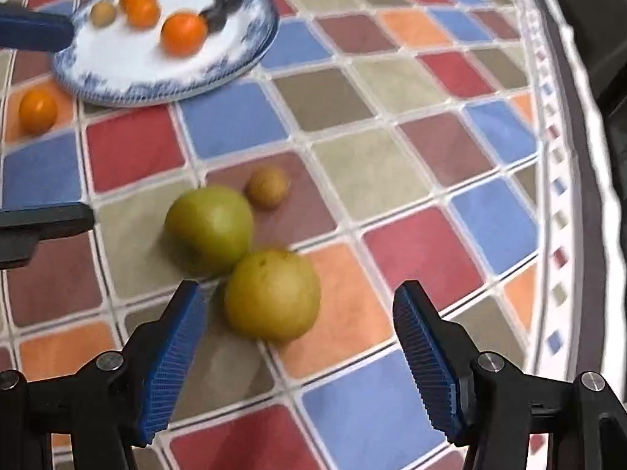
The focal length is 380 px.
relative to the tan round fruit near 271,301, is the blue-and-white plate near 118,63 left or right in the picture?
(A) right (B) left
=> (B) left
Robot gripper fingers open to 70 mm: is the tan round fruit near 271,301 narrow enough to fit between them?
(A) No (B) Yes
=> (B) Yes
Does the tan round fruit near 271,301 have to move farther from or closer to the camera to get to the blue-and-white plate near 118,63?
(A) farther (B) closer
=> (A) farther
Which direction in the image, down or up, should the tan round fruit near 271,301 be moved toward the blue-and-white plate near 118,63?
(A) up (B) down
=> (A) up
